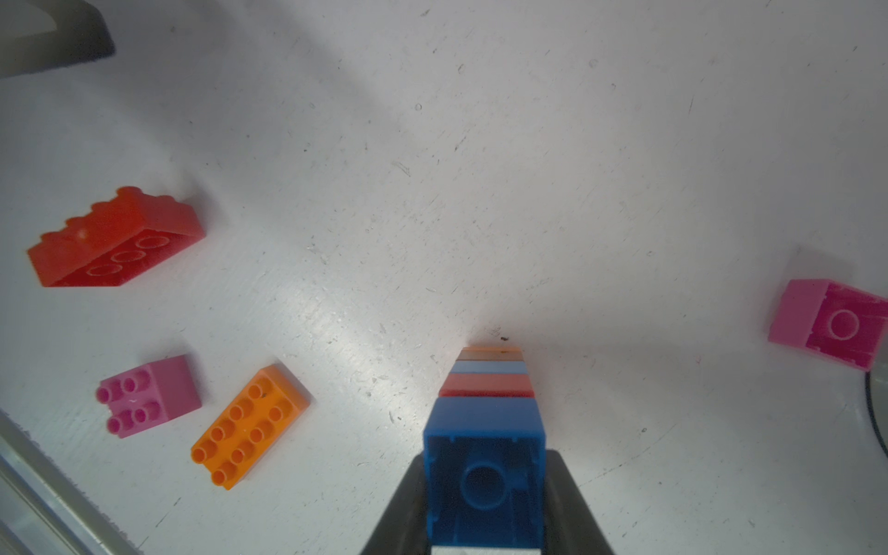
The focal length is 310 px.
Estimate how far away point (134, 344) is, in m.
0.185
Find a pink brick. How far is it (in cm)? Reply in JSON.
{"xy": [149, 396], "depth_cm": 16.7}
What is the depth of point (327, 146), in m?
0.175
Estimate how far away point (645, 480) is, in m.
0.168
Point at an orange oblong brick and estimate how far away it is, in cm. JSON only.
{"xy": [269, 403], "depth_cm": 17.2}
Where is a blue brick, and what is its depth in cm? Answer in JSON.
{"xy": [485, 434], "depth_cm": 7.8}
